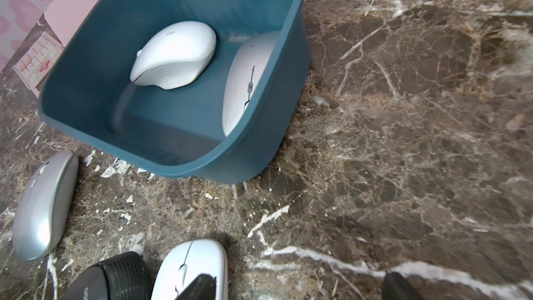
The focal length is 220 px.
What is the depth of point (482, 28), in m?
0.164
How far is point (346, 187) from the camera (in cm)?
15.8
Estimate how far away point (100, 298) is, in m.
0.156
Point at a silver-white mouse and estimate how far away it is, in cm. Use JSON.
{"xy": [46, 198], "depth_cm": 22.5}
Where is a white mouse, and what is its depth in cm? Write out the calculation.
Location: (172, 58)
Edges: (146, 85), (207, 24)
Apparent span = sqrt((207 - 146)^2 + (85 - 24)^2) = 86 px
Actual span ≈ 9.2 cm
Depth = focal length * actual span / apparent span = 220 * 9.2 / 86 = 23.5 cm
